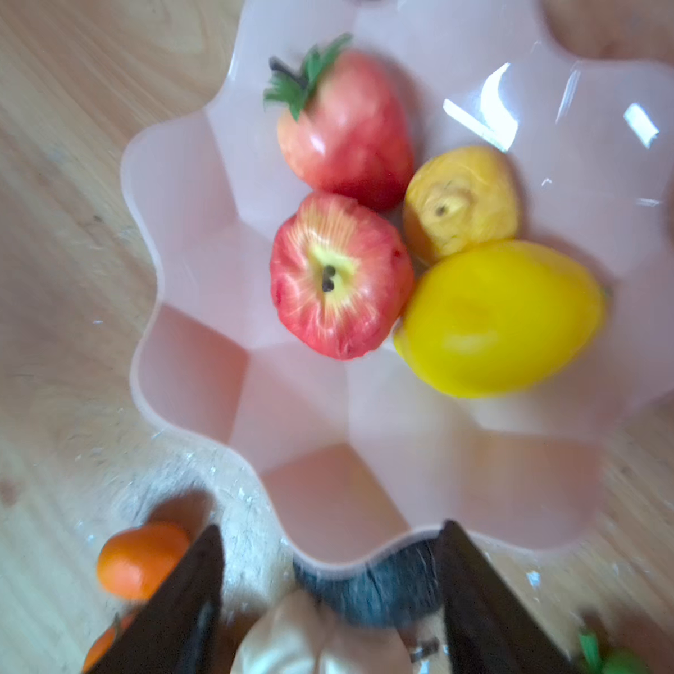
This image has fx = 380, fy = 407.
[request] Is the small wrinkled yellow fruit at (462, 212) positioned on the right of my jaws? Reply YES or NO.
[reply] YES
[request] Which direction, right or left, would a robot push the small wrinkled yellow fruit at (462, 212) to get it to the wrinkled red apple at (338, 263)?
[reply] left
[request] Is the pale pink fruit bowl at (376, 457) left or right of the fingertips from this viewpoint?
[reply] right
